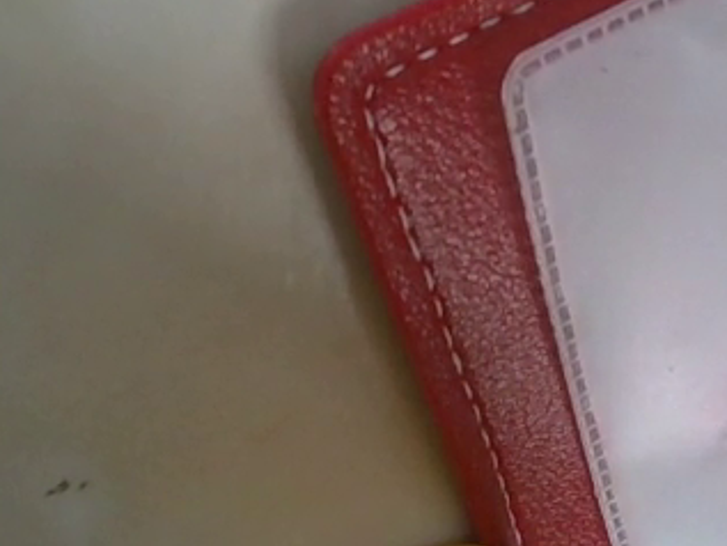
The camera is separated from point (413, 92) by 6.9 cm.
Relative to the camera, point (349, 359) sits at a depth of 7.8 cm.
From where the picture was taken, point (326, 248) is about 7.4 cm away.
Looking through the camera, point (528, 363) is about 8.2 cm away.
The z-distance from the camera to point (377, 143) is 7.0 cm.
From where the picture was taken, point (24, 269) is about 6.5 cm away.
Going straight from point (326, 248) to point (24, 269) covers 2.2 cm.
